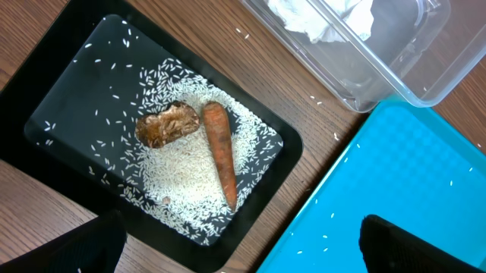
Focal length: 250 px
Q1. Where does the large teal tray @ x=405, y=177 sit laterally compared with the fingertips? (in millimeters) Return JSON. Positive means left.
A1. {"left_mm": -220}

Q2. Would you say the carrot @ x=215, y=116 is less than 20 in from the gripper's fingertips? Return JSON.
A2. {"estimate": true}

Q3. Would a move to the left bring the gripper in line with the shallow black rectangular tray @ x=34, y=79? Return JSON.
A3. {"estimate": true}

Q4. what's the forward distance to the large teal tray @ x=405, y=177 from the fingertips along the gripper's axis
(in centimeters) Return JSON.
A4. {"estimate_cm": 20.4}

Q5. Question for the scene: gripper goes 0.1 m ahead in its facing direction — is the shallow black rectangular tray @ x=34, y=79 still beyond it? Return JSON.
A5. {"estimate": true}

